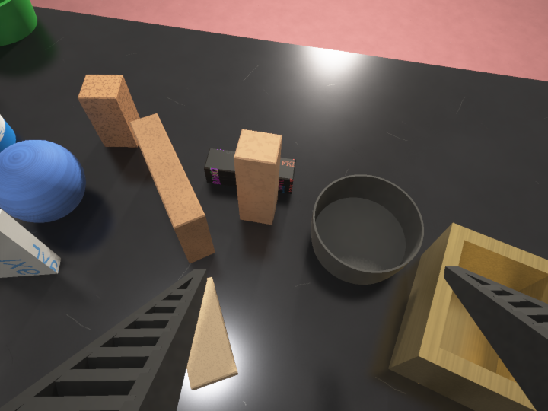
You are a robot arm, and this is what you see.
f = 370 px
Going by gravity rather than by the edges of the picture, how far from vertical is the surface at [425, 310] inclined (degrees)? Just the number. 0
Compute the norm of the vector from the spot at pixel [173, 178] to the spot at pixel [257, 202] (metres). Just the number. 0.058
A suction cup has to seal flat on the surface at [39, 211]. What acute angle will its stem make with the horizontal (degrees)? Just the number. 9
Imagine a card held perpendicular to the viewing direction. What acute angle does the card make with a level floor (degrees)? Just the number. 30
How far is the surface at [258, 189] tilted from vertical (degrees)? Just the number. 0
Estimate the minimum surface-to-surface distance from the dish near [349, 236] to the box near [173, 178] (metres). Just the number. 0.067
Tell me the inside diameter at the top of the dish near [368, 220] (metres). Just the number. 0.071
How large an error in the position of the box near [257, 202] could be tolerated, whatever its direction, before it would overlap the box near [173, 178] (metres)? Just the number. 0.027
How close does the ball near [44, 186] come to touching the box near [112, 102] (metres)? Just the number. 0.030
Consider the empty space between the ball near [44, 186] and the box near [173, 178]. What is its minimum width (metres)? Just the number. 0.042
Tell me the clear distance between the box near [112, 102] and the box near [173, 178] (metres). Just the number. 0.026
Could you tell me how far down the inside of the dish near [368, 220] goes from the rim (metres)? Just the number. 0.026
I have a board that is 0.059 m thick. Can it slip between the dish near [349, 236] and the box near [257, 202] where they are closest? no
